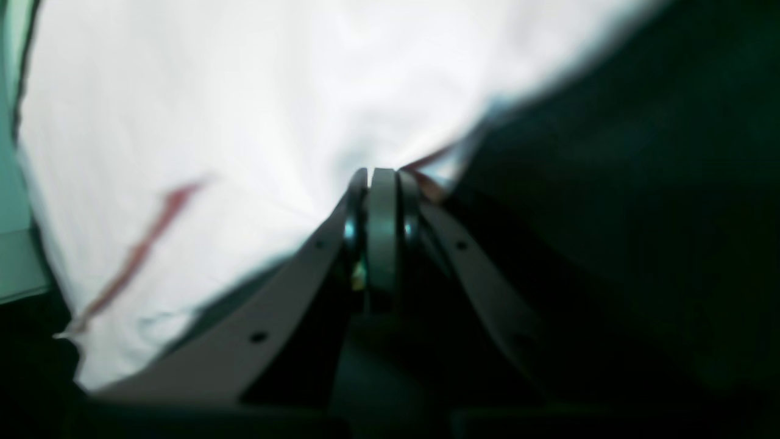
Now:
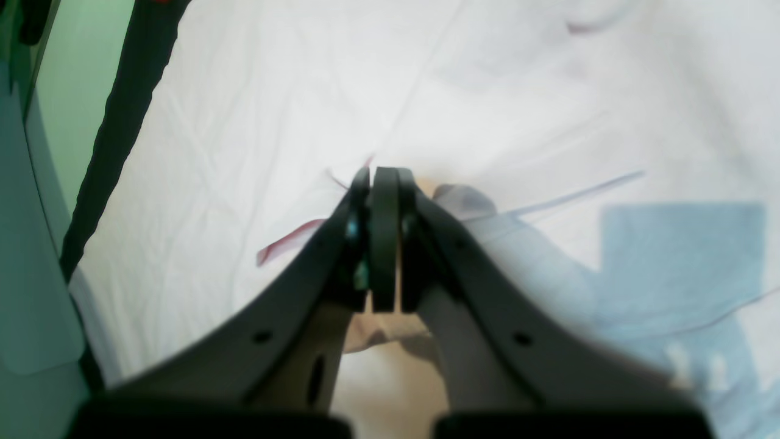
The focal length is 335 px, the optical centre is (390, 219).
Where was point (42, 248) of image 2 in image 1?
out of view
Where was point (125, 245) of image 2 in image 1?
[34, 95]
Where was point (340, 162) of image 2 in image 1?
out of view
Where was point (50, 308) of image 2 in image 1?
out of view
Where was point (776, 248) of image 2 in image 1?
out of view
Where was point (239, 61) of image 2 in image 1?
out of view
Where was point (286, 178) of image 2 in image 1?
out of view
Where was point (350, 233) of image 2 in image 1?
on the gripper
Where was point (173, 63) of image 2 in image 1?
out of view
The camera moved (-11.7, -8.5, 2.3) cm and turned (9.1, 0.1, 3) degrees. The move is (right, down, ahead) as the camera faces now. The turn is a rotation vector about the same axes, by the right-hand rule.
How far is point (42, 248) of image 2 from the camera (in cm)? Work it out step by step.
Match in image 1: out of view, so can't triangulate
Depth by eye ~ 49.3 cm
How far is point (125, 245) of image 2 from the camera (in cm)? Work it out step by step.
Match in image 1: (34, 95)
Lens distortion: too large to triangulate
Depth by eye ~ 35.4 cm
